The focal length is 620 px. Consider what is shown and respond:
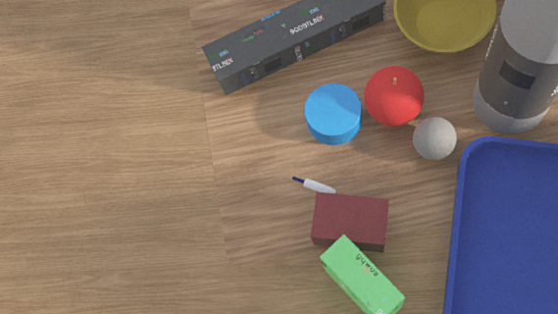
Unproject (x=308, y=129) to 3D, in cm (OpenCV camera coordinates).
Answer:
(3.1, -2.9, 65.4)

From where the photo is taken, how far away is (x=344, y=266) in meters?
0.522

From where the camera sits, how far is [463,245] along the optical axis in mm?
586

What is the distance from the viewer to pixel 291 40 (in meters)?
0.651

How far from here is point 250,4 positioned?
0.716 metres

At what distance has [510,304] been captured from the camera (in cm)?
56.1

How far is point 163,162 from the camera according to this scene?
66.5 centimetres

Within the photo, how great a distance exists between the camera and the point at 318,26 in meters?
0.653

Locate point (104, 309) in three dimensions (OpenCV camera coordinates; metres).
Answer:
(-0.171, 0.150, 0.620)

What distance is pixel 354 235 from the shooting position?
57.0cm

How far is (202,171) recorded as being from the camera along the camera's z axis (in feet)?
2.151

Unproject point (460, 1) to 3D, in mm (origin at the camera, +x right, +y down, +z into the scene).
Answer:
(198, -170, 672)
